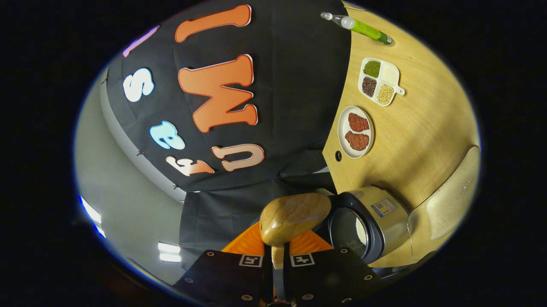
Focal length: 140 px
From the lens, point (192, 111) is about 49.4 cm away.
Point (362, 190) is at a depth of 29.1 cm.
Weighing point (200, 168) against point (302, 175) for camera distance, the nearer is point (200, 168).
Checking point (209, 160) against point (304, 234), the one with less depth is point (304, 234).
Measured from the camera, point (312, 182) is 116.7 cm away.
